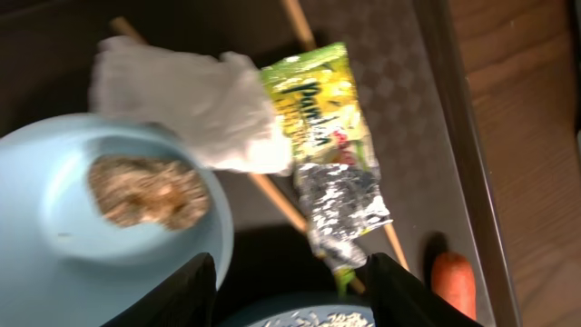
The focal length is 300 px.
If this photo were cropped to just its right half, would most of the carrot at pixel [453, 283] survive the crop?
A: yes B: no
A
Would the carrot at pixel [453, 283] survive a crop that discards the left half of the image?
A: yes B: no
A
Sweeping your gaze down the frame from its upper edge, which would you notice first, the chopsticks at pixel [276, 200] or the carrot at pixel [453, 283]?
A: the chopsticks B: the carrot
A
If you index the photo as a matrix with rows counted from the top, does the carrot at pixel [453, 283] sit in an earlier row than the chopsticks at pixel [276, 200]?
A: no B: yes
A
